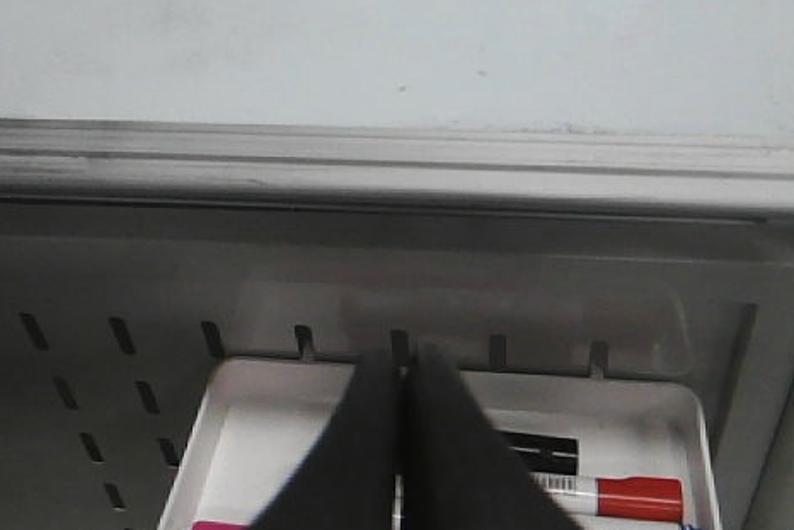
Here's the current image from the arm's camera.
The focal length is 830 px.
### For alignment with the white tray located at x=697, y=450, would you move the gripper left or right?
Right.

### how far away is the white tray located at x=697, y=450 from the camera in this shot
About 32 centimeters.

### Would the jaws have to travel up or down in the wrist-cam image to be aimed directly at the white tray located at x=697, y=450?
Down.

